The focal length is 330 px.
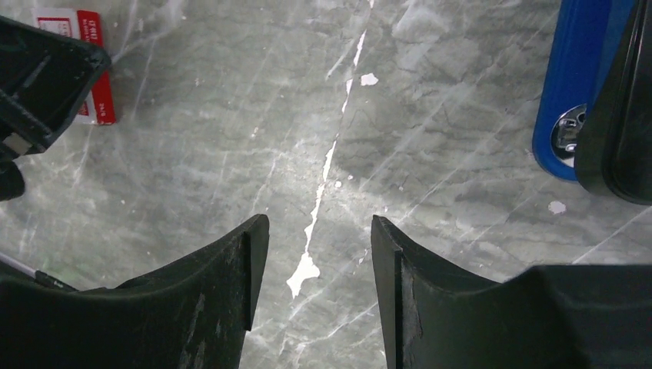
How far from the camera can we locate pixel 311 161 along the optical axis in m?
0.196

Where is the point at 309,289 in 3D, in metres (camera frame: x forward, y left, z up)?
(0.226, 0.015, -0.072)

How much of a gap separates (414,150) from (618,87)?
0.295 ft

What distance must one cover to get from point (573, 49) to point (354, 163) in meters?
0.110

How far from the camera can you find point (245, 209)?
8.72 inches

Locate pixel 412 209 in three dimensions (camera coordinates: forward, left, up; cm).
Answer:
(18.6, -4.5, -1.5)

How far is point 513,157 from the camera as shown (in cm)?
16.2

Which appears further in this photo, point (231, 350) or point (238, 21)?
point (238, 21)

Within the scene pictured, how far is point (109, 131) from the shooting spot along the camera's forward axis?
23.7 cm

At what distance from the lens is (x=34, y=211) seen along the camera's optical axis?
0.965 feet

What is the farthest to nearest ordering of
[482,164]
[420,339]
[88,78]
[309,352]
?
1. [309,352]
2. [88,78]
3. [482,164]
4. [420,339]

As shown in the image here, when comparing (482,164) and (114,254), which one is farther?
(114,254)

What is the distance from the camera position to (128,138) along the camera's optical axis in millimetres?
233

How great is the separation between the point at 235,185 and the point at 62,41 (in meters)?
0.124

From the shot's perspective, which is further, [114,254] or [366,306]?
[114,254]

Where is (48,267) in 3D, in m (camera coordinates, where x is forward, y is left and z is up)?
(0.315, 0.271, -0.081)

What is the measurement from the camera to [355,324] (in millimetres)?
223

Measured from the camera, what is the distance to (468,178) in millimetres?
171

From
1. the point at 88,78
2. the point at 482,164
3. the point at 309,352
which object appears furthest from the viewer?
the point at 309,352

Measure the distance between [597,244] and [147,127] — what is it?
0.272 m

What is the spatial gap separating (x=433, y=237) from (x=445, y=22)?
0.110m

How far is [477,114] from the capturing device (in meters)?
0.161

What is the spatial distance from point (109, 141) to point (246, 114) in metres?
0.118
